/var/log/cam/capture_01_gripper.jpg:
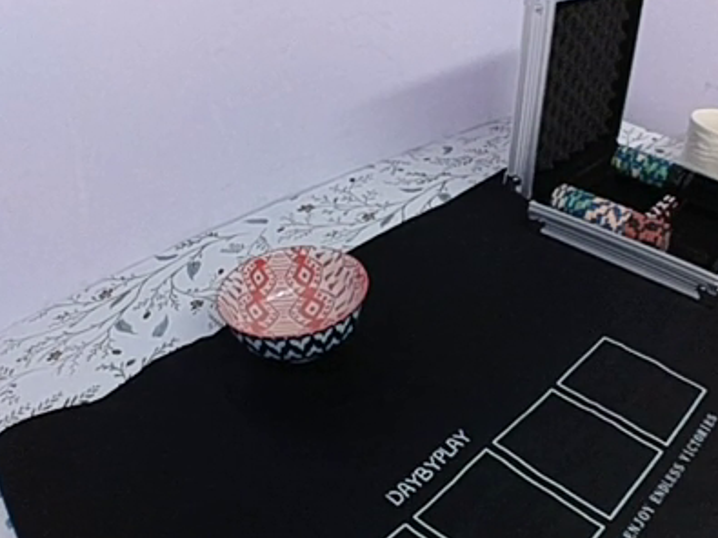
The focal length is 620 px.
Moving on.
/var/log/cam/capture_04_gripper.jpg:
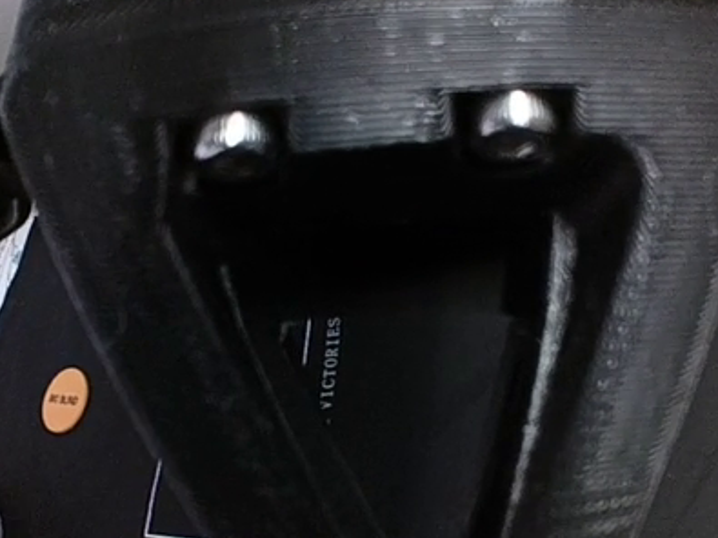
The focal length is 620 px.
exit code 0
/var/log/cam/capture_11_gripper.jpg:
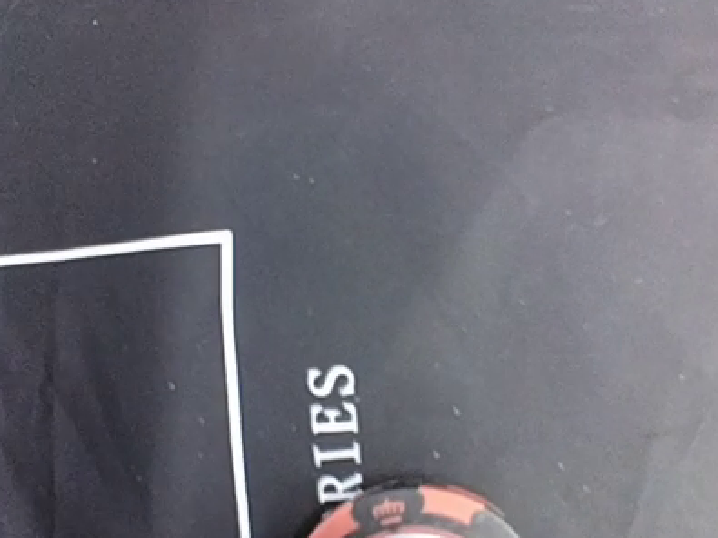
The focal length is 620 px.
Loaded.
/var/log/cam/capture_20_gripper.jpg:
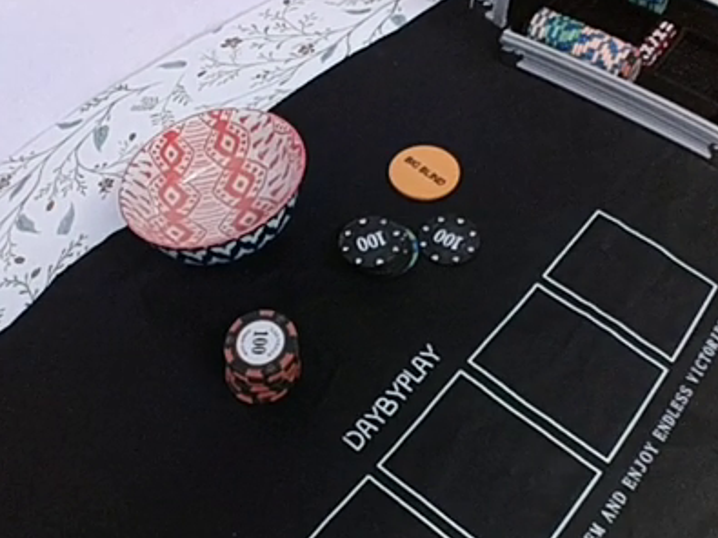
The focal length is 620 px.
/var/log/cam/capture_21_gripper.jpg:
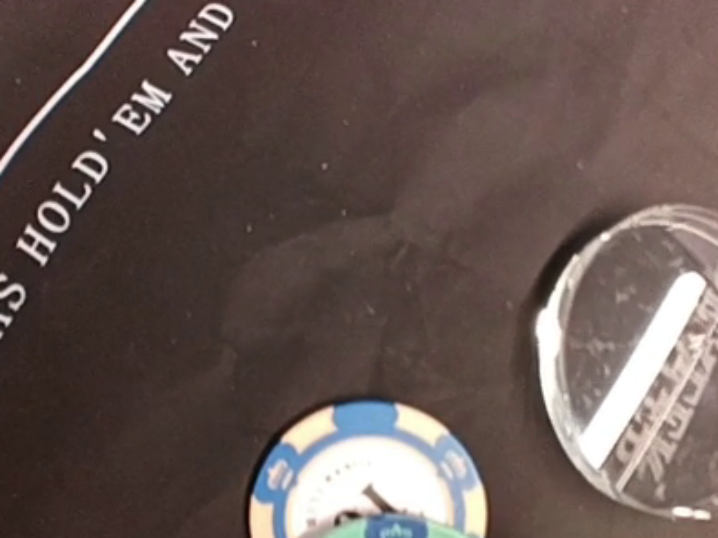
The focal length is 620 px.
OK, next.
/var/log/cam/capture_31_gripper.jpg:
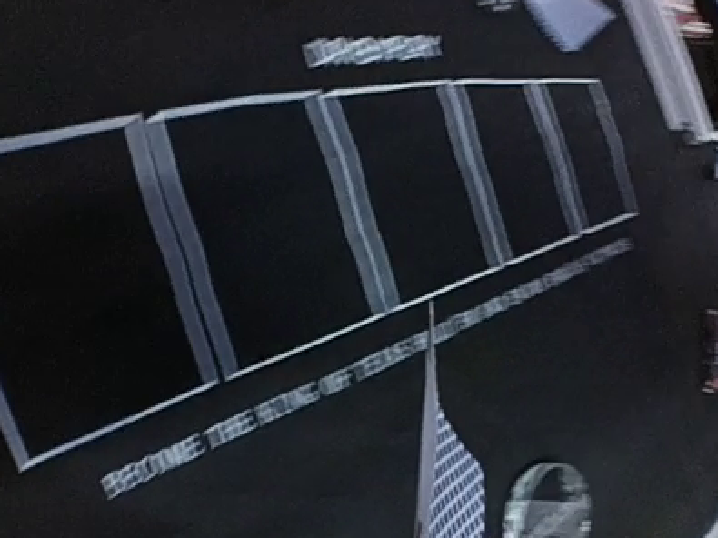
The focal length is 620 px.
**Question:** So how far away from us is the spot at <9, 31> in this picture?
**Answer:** 17.4 centimeters

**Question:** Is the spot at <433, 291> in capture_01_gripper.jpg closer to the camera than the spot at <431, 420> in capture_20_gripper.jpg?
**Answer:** nope

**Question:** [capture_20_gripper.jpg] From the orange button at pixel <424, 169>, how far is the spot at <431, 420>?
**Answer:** 18.0 centimeters

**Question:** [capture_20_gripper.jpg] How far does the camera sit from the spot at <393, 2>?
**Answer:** 56.1 centimeters

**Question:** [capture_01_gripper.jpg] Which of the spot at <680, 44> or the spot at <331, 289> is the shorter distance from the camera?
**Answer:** the spot at <331, 289>

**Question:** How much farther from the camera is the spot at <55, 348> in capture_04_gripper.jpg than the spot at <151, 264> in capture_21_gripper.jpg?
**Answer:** 33.8 centimeters

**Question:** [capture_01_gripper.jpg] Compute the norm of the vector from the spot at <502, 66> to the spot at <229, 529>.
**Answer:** 71.3 centimeters

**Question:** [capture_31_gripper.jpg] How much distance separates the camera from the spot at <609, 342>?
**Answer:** 34.5 centimeters

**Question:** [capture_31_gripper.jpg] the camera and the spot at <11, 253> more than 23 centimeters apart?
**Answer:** nope

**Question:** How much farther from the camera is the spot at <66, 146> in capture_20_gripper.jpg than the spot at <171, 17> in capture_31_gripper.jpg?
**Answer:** 27.0 centimeters

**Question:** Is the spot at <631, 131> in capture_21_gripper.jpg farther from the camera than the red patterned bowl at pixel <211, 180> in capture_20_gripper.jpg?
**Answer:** nope

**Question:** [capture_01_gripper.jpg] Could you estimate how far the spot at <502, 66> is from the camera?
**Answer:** 83.3 centimeters

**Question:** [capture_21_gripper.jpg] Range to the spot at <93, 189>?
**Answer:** 10.6 centimeters

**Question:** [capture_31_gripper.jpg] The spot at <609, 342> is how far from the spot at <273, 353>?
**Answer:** 22.1 centimeters

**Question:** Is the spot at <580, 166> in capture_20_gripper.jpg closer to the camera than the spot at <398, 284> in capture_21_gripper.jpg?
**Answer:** nope

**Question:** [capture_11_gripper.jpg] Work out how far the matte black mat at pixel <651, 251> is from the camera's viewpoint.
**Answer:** 9.3 centimeters

